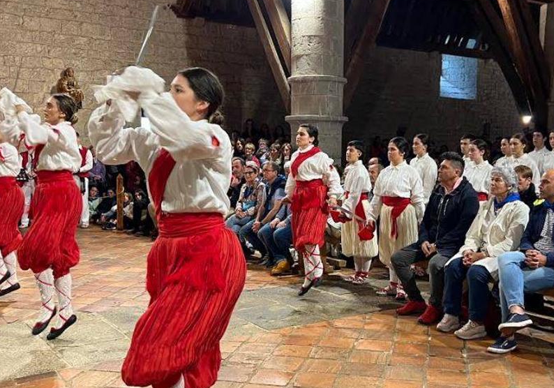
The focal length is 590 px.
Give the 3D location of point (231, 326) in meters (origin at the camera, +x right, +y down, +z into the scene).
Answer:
(-0.34, 1.01, 4.54)

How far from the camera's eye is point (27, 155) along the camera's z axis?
8.83 meters

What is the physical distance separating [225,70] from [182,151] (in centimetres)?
1147

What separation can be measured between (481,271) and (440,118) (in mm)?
12749

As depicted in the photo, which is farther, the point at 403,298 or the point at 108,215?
the point at 108,215

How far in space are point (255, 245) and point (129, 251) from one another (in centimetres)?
187

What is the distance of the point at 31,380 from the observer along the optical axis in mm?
3414

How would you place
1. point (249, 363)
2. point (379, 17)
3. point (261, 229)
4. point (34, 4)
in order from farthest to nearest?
1. point (34, 4)
2. point (379, 17)
3. point (261, 229)
4. point (249, 363)

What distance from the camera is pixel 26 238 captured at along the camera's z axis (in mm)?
4075

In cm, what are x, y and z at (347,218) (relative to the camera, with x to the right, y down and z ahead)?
(71, 25, 591)

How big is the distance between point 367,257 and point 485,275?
192 centimetres

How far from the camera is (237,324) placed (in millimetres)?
4599

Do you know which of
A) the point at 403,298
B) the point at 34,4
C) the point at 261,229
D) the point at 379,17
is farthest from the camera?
the point at 34,4

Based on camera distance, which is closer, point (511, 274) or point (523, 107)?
point (511, 274)

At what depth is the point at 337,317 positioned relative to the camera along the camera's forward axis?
4788 millimetres

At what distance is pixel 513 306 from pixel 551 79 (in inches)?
316

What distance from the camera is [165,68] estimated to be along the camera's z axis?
12580 millimetres

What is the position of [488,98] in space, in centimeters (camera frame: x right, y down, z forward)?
(630, -283, 1720)

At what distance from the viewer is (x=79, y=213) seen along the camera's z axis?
435 cm

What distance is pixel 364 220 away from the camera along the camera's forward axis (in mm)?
5964

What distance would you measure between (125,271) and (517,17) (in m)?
8.12

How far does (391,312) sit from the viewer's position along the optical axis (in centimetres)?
498

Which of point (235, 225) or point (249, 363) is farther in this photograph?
point (235, 225)
